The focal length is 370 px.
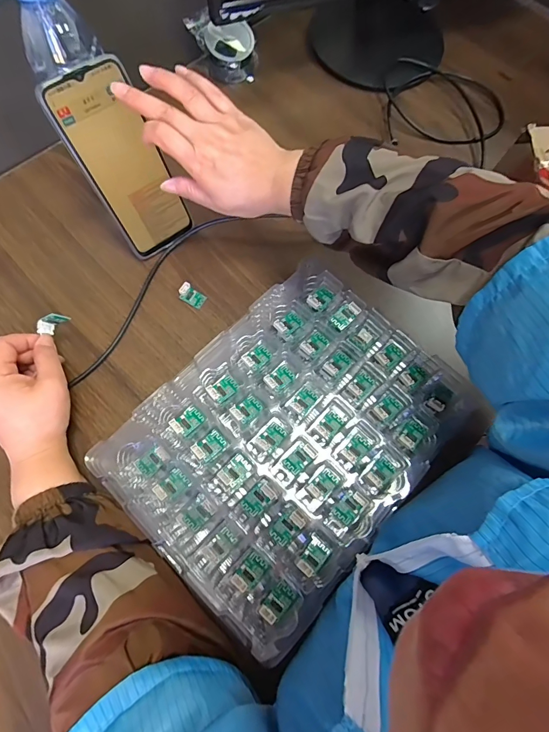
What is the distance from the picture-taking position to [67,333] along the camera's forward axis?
0.381 metres

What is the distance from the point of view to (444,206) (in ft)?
0.854

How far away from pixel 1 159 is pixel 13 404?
1.130 feet

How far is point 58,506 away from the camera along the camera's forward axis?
27.9cm

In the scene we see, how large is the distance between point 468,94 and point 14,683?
79.0cm

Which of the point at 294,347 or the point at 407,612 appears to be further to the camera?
the point at 294,347

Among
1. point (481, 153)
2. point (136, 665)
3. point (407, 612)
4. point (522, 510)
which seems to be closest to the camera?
point (522, 510)

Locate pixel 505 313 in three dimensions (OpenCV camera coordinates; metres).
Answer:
(0.150, -0.034, 0.239)

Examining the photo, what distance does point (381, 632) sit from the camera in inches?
8.06

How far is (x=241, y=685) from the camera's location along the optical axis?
0.851 feet

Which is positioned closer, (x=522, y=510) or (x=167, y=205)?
(x=522, y=510)

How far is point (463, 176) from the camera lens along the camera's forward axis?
26.9 centimetres

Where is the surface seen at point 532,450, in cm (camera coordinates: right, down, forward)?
(15.0, 4.9, 21.5)

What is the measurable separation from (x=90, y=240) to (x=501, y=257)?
1.336ft

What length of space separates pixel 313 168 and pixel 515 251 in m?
0.160

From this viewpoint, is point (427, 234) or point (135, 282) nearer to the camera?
point (427, 234)

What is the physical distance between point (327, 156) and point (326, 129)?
0.255 m

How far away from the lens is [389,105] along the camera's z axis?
497mm

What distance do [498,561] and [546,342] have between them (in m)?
0.124

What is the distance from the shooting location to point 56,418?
0.311m

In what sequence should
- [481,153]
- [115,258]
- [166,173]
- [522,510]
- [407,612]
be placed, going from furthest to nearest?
[481,153] → [115,258] → [166,173] → [407,612] → [522,510]

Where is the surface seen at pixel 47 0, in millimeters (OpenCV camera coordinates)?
(-170, -274, 276)

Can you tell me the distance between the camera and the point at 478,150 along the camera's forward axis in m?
0.482
